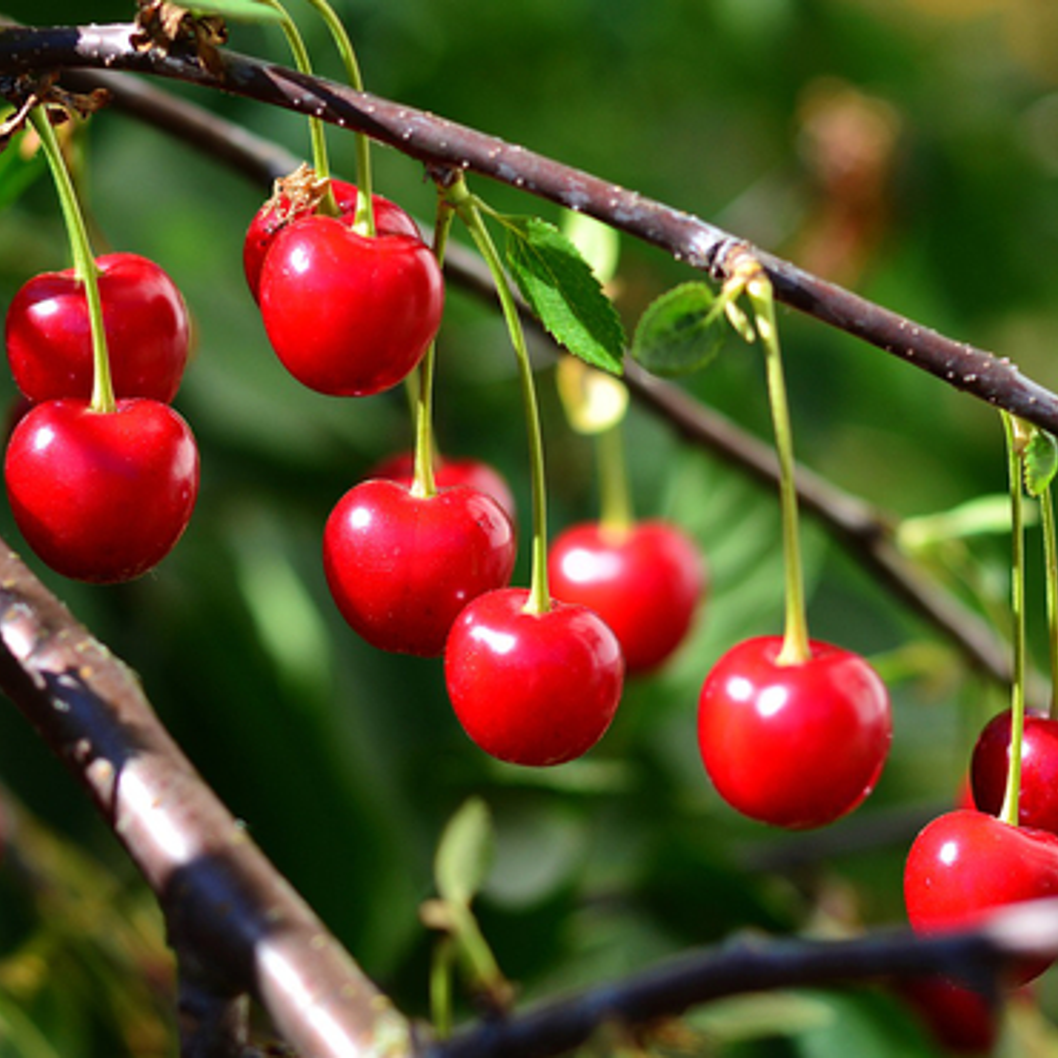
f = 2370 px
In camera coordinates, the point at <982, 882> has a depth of twenty-four centimetres.
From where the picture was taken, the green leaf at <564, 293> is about twenty-four centimetres away.
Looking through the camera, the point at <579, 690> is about twenty-five centimetres away.
